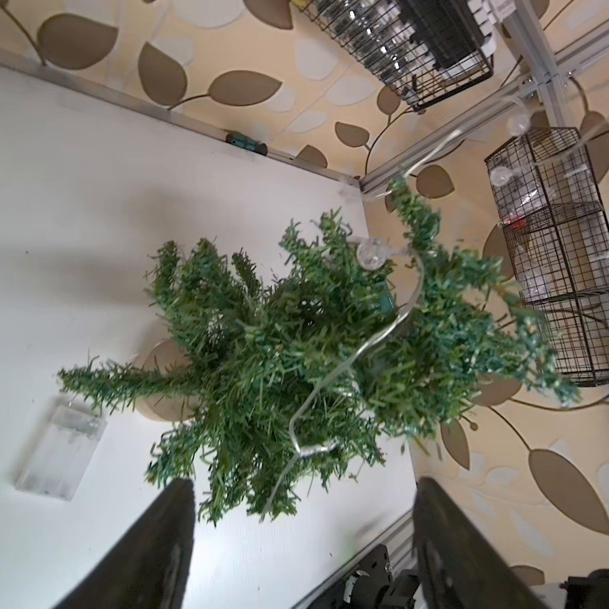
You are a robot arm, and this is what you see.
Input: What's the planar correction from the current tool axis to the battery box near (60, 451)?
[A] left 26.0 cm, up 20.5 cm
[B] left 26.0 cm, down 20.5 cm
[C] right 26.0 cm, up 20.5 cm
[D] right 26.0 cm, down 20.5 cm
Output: B
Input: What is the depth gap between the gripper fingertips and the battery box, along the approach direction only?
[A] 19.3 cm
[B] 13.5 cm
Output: A
